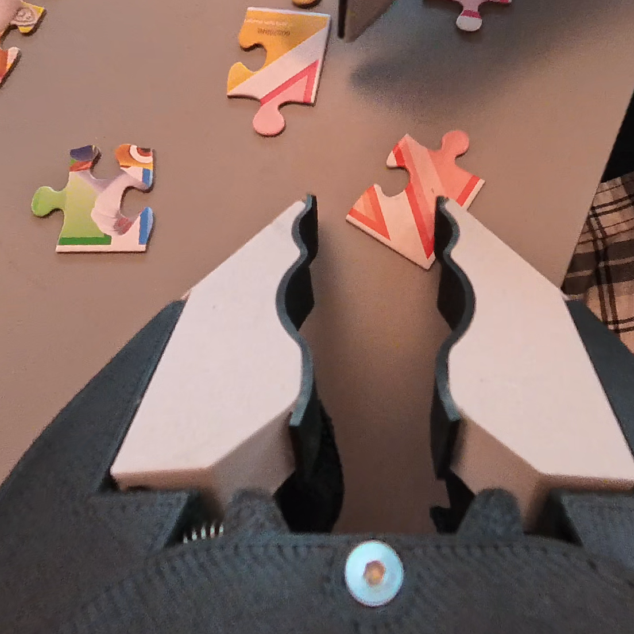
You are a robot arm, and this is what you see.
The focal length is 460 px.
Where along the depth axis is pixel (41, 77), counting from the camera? It's 18 centimetres away.
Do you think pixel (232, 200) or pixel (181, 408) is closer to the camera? It's pixel (181, 408).
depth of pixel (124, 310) I'd estimate 17 centimetres.
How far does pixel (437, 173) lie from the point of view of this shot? Around 15 centimetres.
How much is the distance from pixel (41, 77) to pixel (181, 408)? Estimated: 17 centimetres.
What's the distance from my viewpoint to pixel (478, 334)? That's 8 centimetres.
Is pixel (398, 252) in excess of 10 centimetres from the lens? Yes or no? yes
